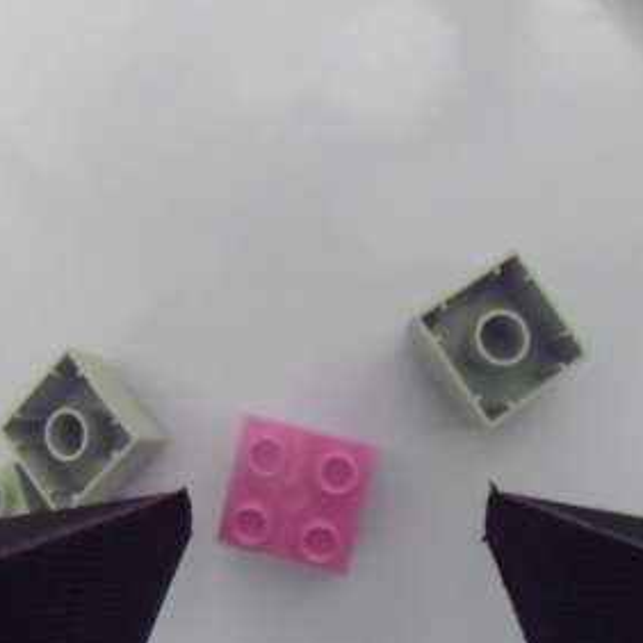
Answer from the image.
For the pink brick near (x=299, y=468), the width is 3 centimetres.
